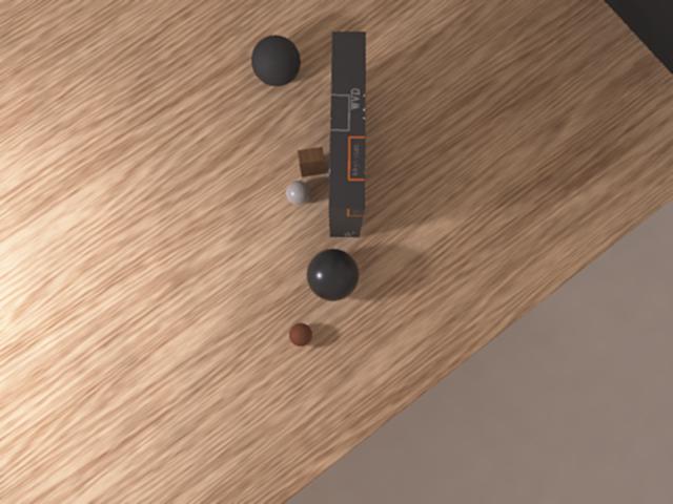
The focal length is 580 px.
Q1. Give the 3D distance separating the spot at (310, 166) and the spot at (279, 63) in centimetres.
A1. 14.1 cm

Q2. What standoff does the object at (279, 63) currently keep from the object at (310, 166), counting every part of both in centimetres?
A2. 10.6 cm

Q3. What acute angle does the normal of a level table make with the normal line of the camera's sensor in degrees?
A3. 11 degrees

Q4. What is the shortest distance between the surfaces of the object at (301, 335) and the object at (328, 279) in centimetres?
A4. 3.8 cm

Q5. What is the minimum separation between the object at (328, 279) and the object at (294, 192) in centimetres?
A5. 7.3 cm

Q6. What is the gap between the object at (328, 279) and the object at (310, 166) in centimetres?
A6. 11.0 cm

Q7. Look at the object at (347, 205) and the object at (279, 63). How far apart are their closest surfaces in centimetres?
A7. 4.7 cm

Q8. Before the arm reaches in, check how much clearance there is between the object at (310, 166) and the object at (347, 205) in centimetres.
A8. 0.8 cm

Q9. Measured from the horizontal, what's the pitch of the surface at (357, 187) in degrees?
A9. 0 degrees

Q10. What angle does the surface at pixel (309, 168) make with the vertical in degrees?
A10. 0 degrees

